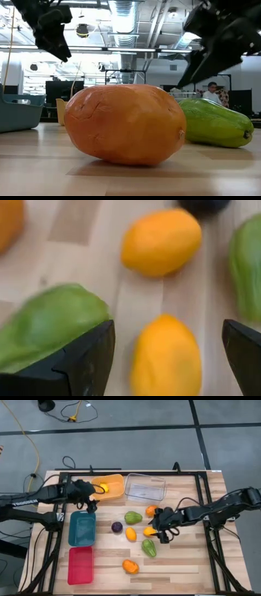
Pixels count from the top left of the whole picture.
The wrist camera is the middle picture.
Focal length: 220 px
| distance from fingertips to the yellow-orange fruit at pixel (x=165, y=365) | 4.8 cm |
